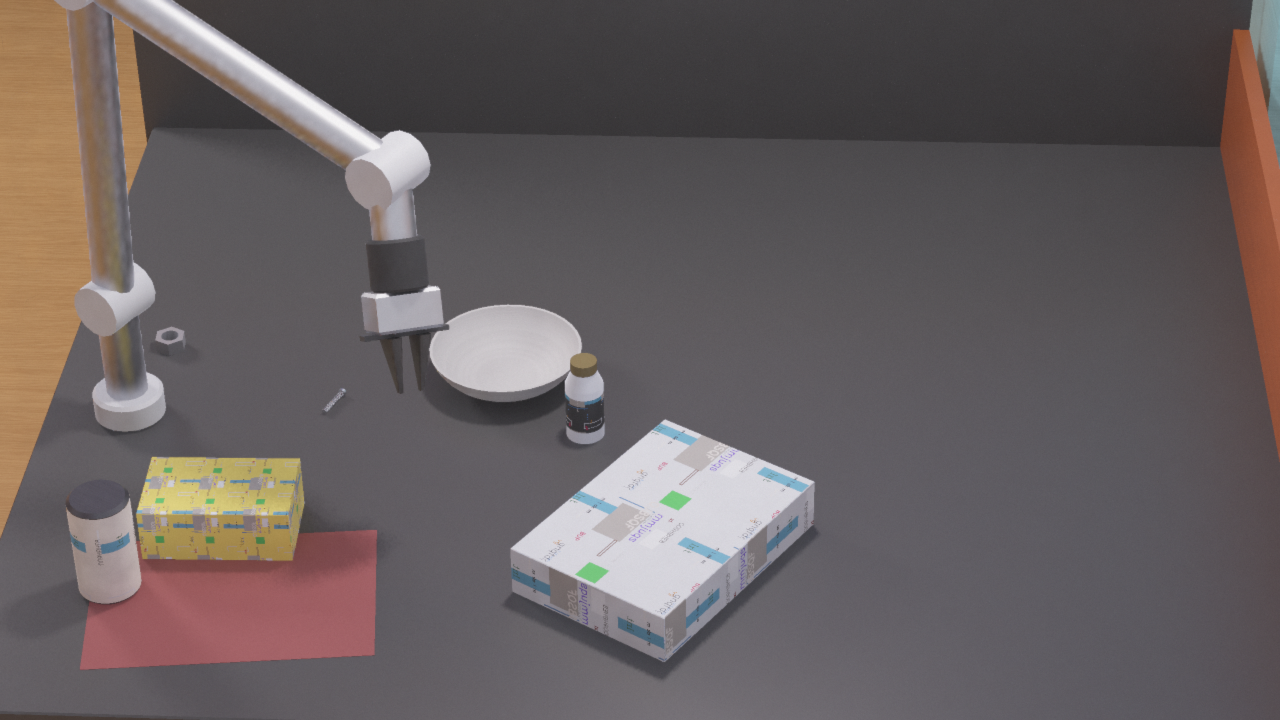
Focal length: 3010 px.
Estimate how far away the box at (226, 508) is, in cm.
321.2
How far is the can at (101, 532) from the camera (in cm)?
322.8
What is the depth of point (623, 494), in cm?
322.4
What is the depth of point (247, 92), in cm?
310.7
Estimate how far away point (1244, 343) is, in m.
3.541
